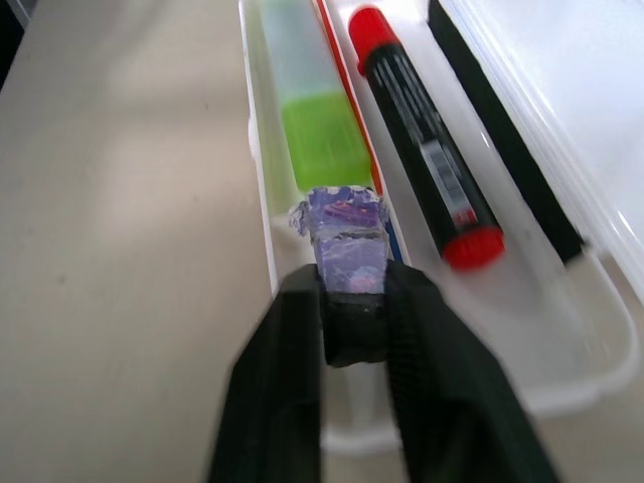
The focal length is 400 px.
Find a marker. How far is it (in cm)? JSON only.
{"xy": [461, 221], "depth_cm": 12.2}
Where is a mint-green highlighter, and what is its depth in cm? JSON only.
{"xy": [329, 155], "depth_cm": 14.2}
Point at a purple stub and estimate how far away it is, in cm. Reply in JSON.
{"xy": [345, 216], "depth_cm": 10.4}
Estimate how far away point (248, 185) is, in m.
0.15
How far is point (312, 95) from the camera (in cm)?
15.8
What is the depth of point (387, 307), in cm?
8.4
